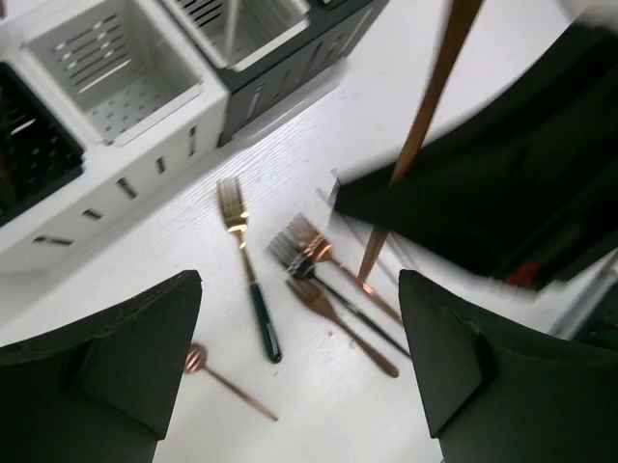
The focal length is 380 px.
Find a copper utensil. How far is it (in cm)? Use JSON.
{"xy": [198, 354], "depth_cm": 35.8}
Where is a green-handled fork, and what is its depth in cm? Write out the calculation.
Location: (235, 214)
Opposite edges: (225, 178), (274, 362)
Span in the image = √((274 - 225)² + (362 - 178)²) = 190 px
Physical span ≈ 19.2 cm
Depth = focal length × physical span / span in the image = 380 × 19.2 / 190 = 38.4 cm
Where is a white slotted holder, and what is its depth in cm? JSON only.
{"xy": [266, 23], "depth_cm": 32.4}
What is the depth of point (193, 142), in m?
0.304
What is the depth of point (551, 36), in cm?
53.7
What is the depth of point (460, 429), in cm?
8.8
